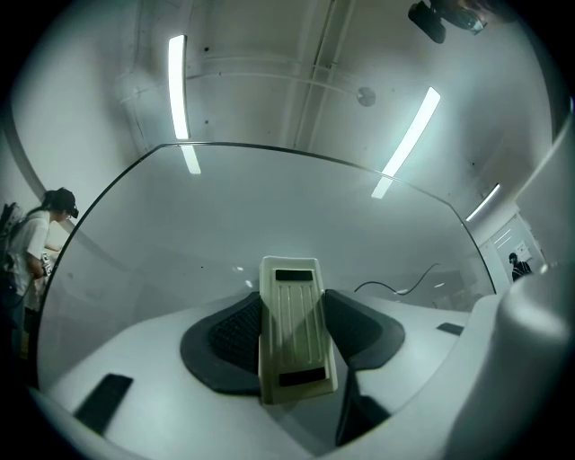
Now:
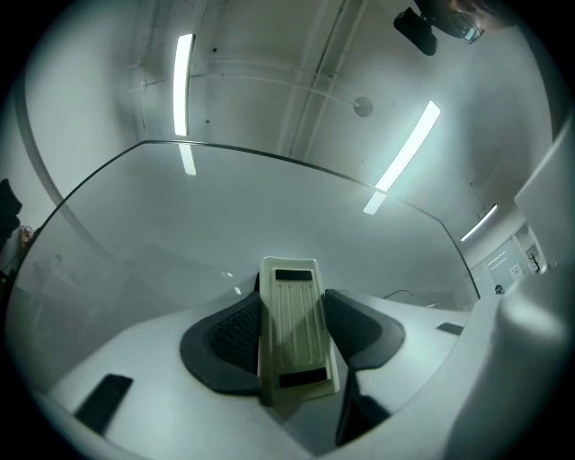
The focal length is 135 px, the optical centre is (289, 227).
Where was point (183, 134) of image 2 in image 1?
[185, 137]
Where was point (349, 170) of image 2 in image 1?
[353, 157]
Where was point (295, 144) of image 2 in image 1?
[298, 136]
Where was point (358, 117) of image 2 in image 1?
[361, 107]
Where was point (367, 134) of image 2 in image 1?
[370, 121]
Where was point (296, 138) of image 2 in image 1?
[300, 131]
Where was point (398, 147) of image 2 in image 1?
[401, 132]
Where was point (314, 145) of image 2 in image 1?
[317, 136]
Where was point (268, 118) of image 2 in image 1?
[269, 113]
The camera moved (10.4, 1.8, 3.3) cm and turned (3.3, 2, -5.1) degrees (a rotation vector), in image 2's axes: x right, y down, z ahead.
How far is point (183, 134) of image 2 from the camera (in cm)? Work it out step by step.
In image 1: (185, 137)
Lens distortion: too large to triangulate
Depth by eye ≈ 124.2 cm
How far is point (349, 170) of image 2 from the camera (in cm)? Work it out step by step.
In image 1: (353, 157)
Lens distortion: too large to triangulate
Depth by eye ≈ 218.7 cm
